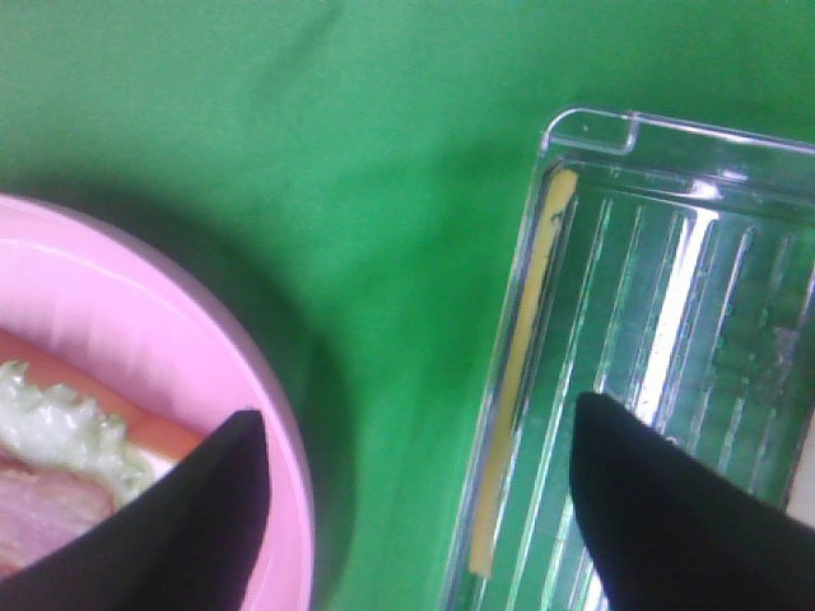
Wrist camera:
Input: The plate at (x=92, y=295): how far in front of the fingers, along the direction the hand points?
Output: About 9.8 cm
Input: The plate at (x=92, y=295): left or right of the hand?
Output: Left
